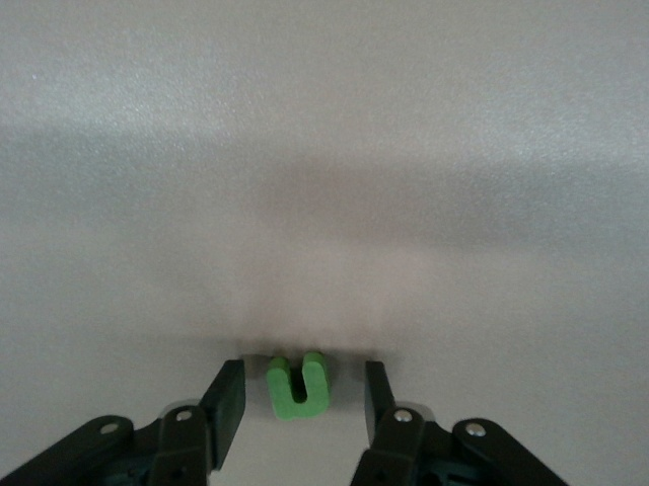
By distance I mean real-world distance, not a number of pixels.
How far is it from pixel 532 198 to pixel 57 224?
0.579 ft

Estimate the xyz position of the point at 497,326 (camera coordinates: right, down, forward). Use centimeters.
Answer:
(6.5, 3.1, 15.1)

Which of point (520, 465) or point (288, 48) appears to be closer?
point (520, 465)

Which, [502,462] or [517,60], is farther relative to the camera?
[517,60]

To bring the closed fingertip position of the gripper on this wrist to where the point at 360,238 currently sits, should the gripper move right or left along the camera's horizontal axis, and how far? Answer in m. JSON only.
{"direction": "right", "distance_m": 0.022}

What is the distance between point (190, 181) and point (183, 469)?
0.094 metres

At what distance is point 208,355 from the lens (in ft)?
0.517

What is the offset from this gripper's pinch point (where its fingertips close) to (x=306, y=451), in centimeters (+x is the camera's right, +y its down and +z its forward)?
(0.1, 2.4, 0.2)

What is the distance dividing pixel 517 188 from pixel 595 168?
28 millimetres

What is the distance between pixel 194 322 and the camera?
6.09 inches

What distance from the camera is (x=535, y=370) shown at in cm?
15.4

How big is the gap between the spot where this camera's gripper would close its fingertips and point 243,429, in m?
0.029

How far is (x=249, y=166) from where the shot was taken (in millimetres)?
141

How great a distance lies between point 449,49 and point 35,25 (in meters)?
0.140

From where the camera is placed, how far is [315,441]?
6.48 inches

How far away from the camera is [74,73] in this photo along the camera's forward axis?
136 mm

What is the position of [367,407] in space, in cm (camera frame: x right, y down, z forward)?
(1.5, 6.0, 14.6)

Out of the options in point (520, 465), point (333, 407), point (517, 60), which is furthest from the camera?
point (333, 407)

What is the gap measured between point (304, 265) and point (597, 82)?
0.390 ft

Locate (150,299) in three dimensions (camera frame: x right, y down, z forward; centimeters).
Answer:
(-6.9, 2.0, 15.3)

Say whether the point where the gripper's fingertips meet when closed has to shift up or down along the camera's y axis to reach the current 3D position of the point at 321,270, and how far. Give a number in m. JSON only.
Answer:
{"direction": "up", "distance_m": 0.053}

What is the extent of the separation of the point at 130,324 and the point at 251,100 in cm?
9.9

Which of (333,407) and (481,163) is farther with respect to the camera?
(333,407)

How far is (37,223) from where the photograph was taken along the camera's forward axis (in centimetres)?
14.8

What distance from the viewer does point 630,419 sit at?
0.157 m

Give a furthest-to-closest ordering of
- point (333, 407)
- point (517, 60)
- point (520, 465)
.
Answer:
point (333, 407)
point (517, 60)
point (520, 465)

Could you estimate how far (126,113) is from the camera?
138mm
